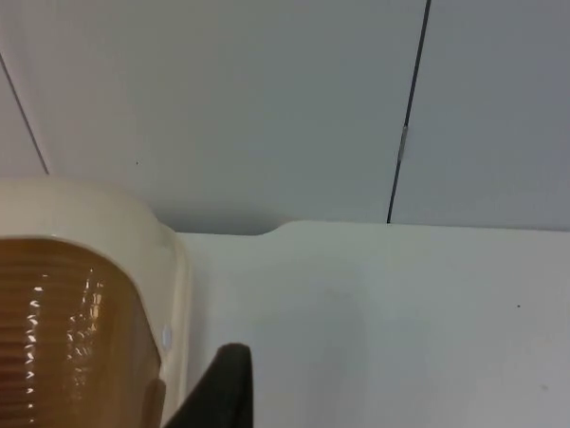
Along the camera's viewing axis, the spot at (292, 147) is 614 millimetres out.
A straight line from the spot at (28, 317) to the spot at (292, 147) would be 345 millimetres long.
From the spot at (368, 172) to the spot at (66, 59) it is 324 millimetres.
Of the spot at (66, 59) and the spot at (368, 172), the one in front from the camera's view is the spot at (66, 59).
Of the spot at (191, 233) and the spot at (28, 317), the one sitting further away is the spot at (191, 233).
